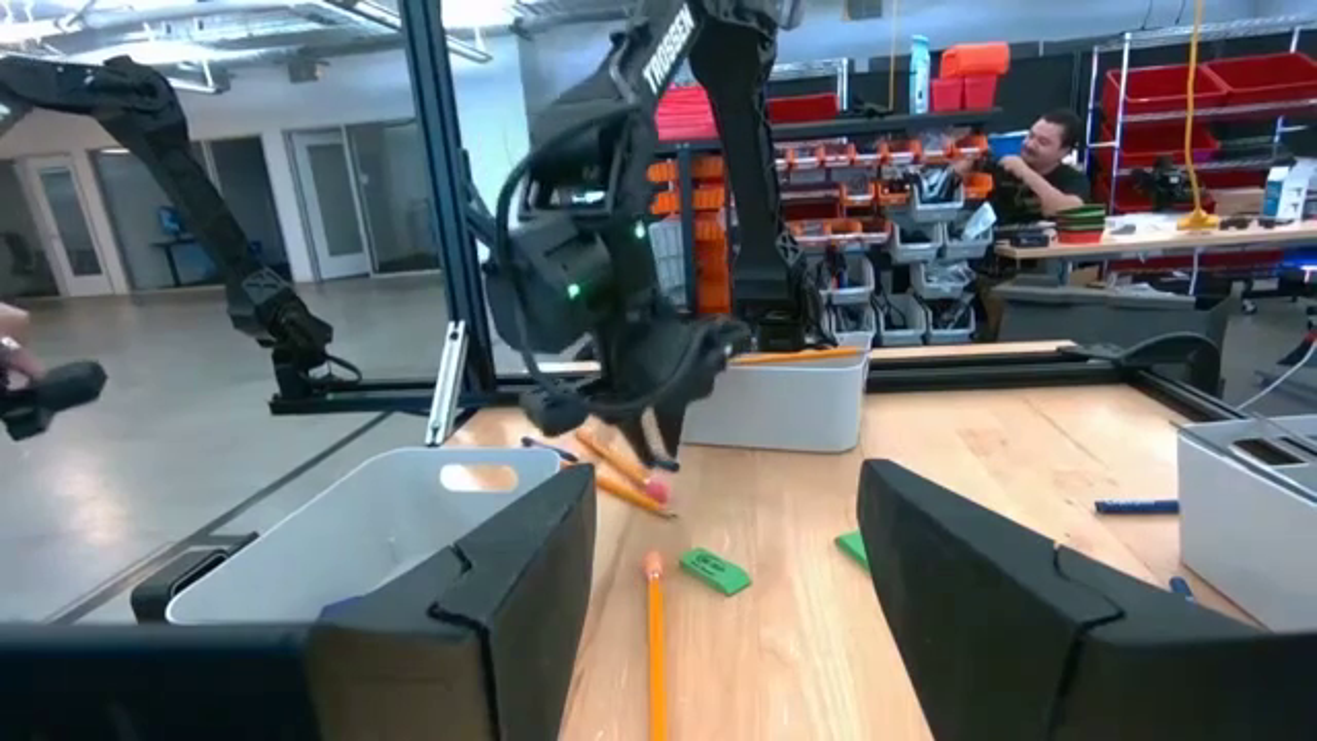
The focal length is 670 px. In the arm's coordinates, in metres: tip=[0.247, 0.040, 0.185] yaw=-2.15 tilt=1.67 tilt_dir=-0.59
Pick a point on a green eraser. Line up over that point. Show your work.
Green eraser: at (706, 567)
Spot straight below the gripper: below the picture
Offset right in the picture ≈ 0.002 m
Offset up in the picture ≈ 0.281 m
Picture right, in the arm's axes = (cos(yaw), sin(yaw)) = (cos(-2.15), sin(-2.15)) = (-0.547, -0.837)
Picture up, in the arm's axes = (-sin(yaw), cos(yaw)) = (0.837, -0.547)
Move = offset right * picture right + offset up * picture up = 0.002 * (-0.547, -0.837) + 0.281 * (0.837, -0.547) = (0.234, -0.155) m
Goal = tip + move = (0.247, 0.040) + (0.234, -0.155) = (0.481, -0.115) m
Length of the move = sqrt(0.234^2 + (-0.155)^2) = 0.281 m
Already lined up (within 0.02 m)? 0.281 >= 0.02, so no
